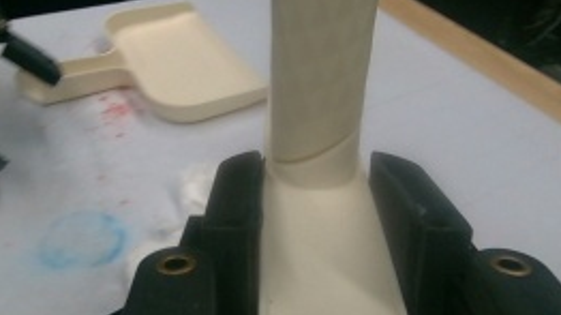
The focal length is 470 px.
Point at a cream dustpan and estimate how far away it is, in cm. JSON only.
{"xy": [170, 58], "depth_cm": 42.8}
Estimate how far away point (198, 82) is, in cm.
40.4
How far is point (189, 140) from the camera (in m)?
0.351
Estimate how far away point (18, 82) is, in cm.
36.9
